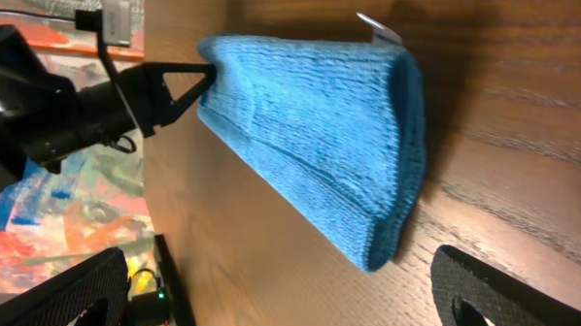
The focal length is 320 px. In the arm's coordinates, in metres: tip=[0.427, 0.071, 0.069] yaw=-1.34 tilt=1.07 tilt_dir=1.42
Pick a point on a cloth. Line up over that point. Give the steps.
Cloth: pixel (311, 106)
Spot straight below the gripper: (441, 228)
Gap right in the picture ~ -0.071 m
Gap up in the picture ~ 0.056 m
Picture right, in the arm's axes = (cos(yaw), sin(yaw)) = (cos(-1.34), sin(-1.34)) = (0.229, -0.973)
Picture up, in the arm's axes = (-sin(yaw), cos(yaw)) = (0.973, 0.229)
Move = gap right * picture right + gap up * picture up = -0.071 * (0.229, -0.973) + 0.056 * (0.973, 0.229) = (0.038, 0.082) m
New position = tip + move = (0.427, 0.071) + (0.038, 0.082) = (0.465, 0.153) m
Length of the move = sqrt(0.038**2 + 0.082**2) = 0.090 m
Lined up already (within 0.02 m)? 0.090 >= 0.02, so no
